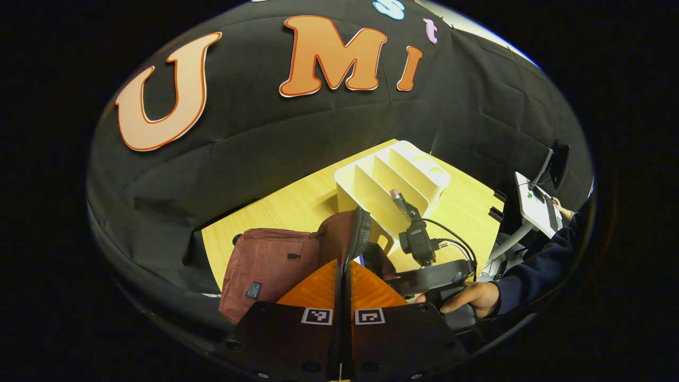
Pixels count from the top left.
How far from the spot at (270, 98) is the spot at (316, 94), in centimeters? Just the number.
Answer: 13.5
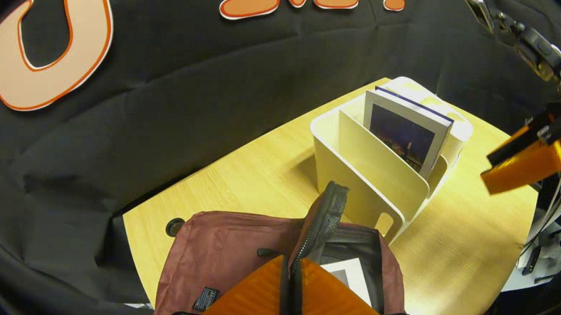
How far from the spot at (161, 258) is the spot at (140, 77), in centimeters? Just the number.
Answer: 42.1
